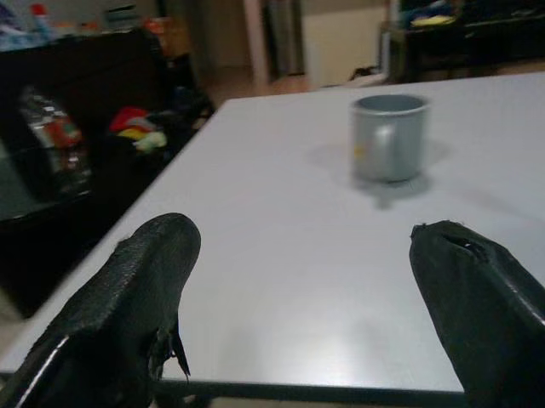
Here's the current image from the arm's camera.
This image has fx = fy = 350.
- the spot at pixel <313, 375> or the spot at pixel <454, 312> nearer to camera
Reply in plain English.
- The spot at pixel <454, 312>, it seems.
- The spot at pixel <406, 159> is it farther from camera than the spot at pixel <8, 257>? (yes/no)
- No.
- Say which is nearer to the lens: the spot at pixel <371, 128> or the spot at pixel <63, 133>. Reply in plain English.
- The spot at pixel <371, 128> sits closer.
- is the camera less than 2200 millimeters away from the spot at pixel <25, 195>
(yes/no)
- Yes.
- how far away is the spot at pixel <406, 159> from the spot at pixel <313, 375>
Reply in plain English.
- Straight line: 242 millimeters.
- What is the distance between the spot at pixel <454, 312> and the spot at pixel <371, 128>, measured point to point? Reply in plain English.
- Around 290 millimeters.
